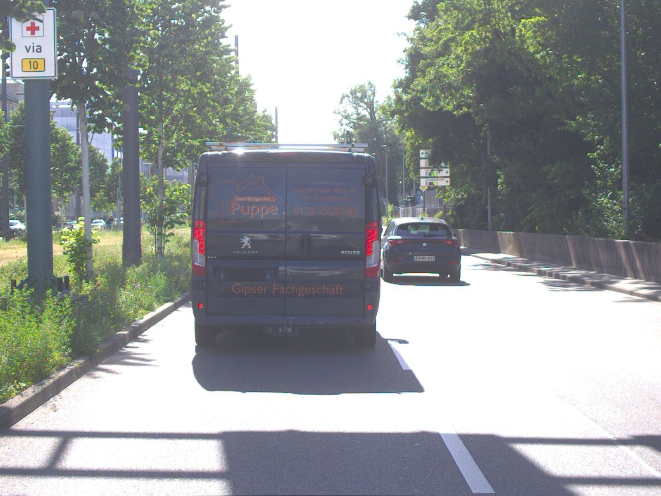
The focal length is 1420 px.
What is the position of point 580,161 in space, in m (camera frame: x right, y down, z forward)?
(7.84, -2.68, 44.60)

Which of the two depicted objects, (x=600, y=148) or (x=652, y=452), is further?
(x=600, y=148)

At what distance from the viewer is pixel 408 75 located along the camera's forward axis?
2698 inches

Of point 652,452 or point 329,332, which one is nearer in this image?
point 652,452

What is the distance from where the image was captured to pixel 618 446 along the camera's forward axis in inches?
367

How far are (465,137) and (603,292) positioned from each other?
4020 cm

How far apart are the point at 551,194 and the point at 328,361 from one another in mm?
34223

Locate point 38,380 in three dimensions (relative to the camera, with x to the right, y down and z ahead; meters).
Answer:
(-2.32, 1.04, 11.21)

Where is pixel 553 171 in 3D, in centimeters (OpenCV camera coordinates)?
(751, -255, 4781)

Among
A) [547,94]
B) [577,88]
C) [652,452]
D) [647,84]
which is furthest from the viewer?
[547,94]

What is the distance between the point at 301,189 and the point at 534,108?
36.7 metres

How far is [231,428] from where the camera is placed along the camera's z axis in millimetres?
9849

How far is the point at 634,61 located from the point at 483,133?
34.7m

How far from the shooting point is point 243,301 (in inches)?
569

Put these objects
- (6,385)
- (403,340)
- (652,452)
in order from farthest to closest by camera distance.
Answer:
(403,340) > (6,385) > (652,452)

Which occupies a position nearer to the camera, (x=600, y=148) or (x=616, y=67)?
(x=616, y=67)

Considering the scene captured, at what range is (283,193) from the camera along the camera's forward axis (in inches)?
569

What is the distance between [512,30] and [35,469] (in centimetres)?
3796

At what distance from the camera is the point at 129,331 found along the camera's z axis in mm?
15262

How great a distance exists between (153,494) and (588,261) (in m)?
30.9

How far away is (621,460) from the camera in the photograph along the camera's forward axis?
28.8 feet

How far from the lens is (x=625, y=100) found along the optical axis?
3685cm

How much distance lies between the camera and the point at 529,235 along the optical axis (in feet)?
159
